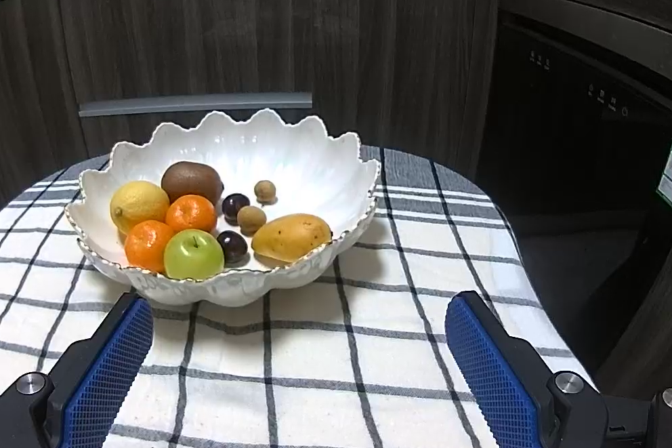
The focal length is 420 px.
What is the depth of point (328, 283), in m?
0.344
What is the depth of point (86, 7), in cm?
81.5
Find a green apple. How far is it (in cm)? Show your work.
Pixel: (192, 253)
Edges: (164, 254), (223, 254)
Apparent span = 223 - 164 = 59 px
Real span ≈ 4.6 cm
Distance from the camera = focal length · real span / apparent span = 420 · 4.6 / 59 = 32.7 cm
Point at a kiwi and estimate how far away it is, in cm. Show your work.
Pixel: (188, 177)
Edges: (161, 179), (223, 186)
Apparent span = √((223 - 161)² + (186 - 179)²) = 62 px
Real span ≈ 6.1 cm
Distance from the camera = focal length · real span / apparent span = 420 · 6.1 / 62 = 41.3 cm
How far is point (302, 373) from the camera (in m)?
0.265
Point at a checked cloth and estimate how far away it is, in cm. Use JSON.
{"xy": [305, 440], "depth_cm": 21.7}
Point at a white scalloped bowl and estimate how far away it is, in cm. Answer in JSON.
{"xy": [316, 171], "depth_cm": 44.4}
